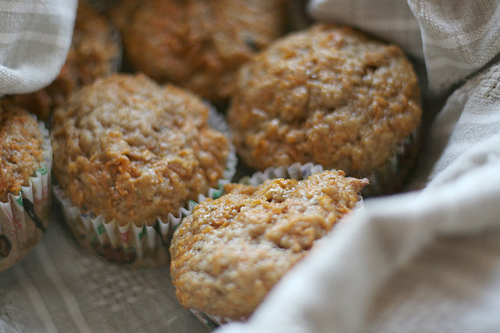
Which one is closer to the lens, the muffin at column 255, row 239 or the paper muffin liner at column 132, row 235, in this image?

The muffin.

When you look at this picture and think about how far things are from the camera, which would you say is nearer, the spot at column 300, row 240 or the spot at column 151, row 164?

The spot at column 300, row 240.

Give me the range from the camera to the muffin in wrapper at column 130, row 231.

About 229 mm.

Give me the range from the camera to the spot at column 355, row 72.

About 239 mm.

